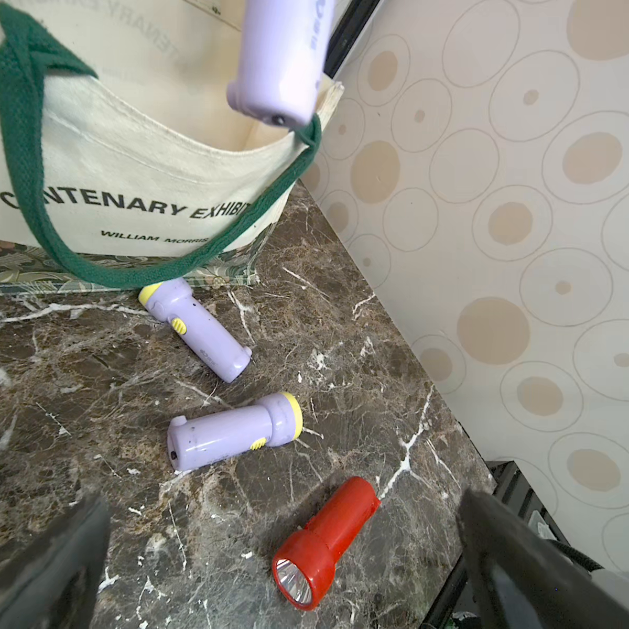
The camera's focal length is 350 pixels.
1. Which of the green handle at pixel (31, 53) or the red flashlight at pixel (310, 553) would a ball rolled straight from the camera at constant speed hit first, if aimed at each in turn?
The green handle.
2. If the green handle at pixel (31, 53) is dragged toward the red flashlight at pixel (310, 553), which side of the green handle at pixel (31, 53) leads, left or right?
Right.
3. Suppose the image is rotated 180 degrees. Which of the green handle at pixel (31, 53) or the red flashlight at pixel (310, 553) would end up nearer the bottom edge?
The green handle.
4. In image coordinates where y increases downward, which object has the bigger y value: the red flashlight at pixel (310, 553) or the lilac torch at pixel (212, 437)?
The red flashlight.
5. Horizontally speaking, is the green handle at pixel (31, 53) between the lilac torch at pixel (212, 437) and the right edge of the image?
No.
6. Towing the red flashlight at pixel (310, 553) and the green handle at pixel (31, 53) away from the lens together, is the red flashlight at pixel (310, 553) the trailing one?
No.
